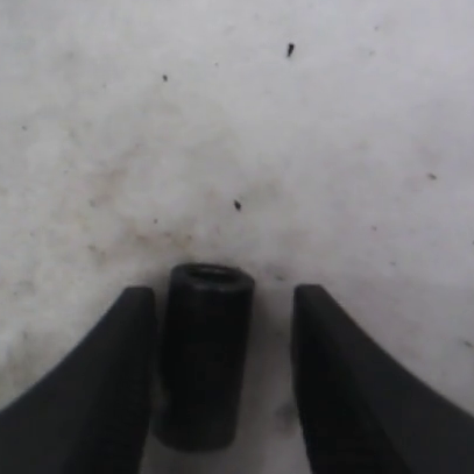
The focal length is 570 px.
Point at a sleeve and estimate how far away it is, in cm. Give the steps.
Pixel: (206, 368)
Edge pixels: (188, 450), (214, 265)
Span in the image = sqrt((214 - 188)^2 + (450 - 265)^2) = 187 px
True span ≈ 3.7 cm
Distance from the camera = focal length * true span / span in the image = 570 * 3.7 / 187 = 11.3 cm
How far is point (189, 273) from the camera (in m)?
0.12
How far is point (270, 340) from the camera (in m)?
0.13
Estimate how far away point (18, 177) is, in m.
0.12
